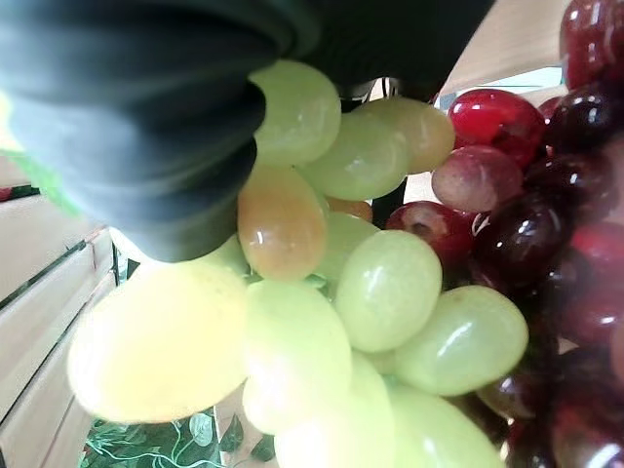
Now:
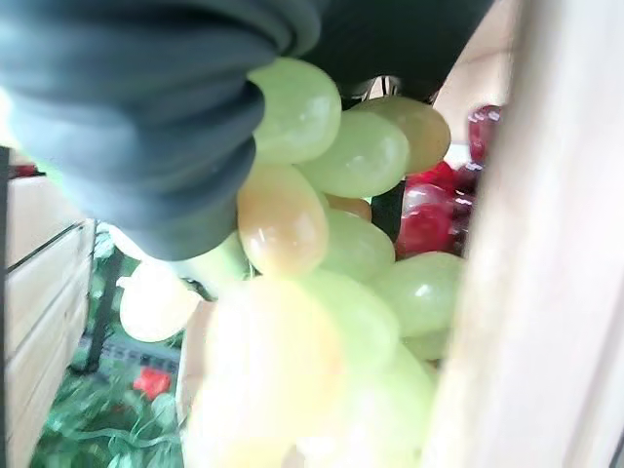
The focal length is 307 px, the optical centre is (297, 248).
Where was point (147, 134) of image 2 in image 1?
on the gripper
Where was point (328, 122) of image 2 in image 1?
moved
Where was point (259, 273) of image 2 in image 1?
moved
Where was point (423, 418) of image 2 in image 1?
out of view
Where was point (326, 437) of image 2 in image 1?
out of view
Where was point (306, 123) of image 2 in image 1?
moved
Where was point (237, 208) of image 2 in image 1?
moved
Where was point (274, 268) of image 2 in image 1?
moved
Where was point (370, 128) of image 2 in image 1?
moved
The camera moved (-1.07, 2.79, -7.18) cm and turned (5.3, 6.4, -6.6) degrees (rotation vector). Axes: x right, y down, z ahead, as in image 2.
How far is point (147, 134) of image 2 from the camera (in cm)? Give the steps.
Match in image 1: it moves with the camera, so can't triangulate
Estimated depth ≈ 4.4 cm
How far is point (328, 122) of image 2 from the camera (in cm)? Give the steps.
Match in image 1: it moved, so can't triangulate
Estimated depth ≈ 6.3 cm
